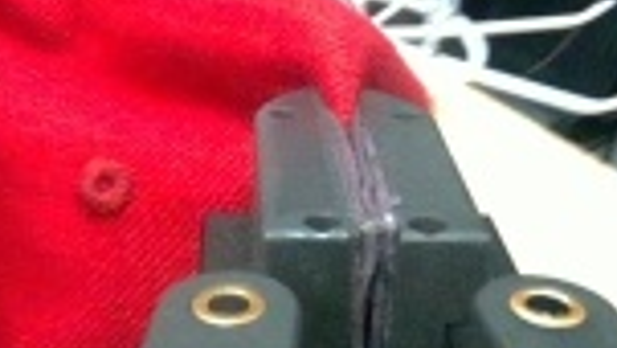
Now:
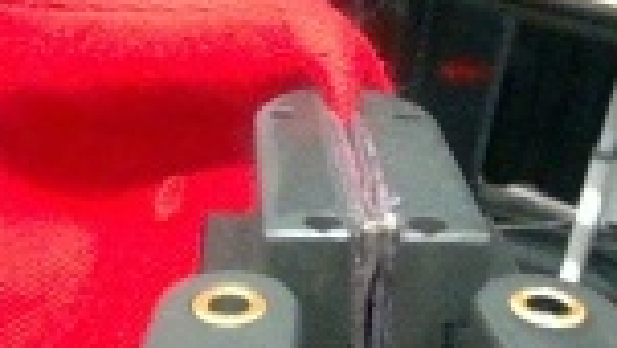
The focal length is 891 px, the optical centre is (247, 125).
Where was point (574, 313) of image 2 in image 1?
on the gripper
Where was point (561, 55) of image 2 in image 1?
out of view
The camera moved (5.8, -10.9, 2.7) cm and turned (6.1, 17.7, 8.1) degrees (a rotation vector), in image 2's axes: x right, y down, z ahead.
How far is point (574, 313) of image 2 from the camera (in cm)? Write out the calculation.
Match in image 1: it moves with the camera, so can't triangulate
Depth by eye ≈ 7.1 cm
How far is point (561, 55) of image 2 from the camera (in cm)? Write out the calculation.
Match in image 1: out of view, so can't triangulate
Depth by eye ≈ 217.2 cm
